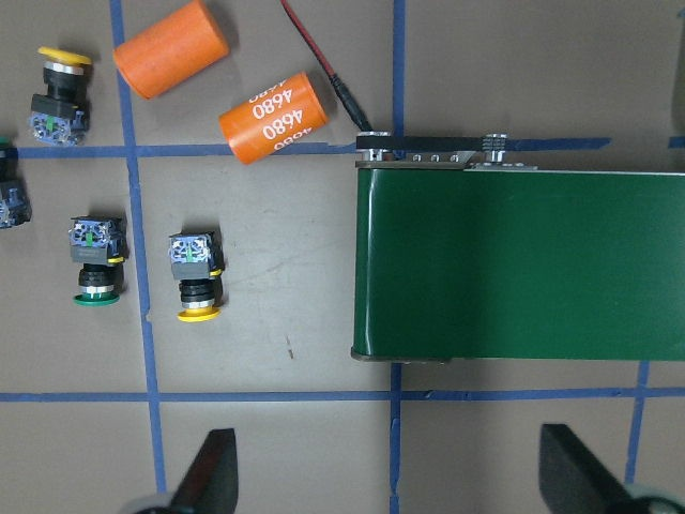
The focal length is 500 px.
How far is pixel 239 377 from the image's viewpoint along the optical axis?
489 millimetres

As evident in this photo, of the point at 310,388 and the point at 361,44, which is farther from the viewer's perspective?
the point at 310,388

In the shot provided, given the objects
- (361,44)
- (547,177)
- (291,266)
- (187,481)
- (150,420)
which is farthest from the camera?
(150,420)

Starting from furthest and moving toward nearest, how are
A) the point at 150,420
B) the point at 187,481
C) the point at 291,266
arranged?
1. the point at 150,420
2. the point at 291,266
3. the point at 187,481

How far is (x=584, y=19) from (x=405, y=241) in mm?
246

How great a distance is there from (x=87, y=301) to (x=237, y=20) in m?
0.276

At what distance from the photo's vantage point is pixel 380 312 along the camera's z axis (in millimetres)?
395

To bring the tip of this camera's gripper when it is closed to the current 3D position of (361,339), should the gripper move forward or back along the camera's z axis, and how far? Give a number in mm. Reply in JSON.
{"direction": "forward", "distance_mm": 241}

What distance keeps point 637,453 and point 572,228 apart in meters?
0.278

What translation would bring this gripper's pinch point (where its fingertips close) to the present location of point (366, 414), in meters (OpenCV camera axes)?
(0.009, 0.098, 0.335)

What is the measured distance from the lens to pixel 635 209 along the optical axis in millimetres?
380

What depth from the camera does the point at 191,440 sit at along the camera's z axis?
1.653 ft

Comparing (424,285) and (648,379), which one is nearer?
(424,285)

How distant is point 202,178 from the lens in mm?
451

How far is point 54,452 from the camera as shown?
1.667ft

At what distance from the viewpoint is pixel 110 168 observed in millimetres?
450

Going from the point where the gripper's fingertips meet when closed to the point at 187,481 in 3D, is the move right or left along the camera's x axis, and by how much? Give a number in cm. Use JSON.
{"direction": "left", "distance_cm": 4.9}

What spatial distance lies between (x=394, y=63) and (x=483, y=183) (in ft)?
0.448

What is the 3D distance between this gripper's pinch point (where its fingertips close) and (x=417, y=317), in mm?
240

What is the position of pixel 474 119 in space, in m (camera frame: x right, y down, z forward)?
(0.113, -0.122, 0.434)

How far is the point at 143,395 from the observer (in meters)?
0.494

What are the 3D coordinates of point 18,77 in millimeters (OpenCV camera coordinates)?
(-288, -160, 436)

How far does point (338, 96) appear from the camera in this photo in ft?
1.412

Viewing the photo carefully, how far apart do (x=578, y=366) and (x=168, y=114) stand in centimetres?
45.1

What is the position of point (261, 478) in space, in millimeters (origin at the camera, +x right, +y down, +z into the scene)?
(-86, 226, 512)

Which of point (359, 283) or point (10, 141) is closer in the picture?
point (359, 283)

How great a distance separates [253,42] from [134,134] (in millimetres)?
134
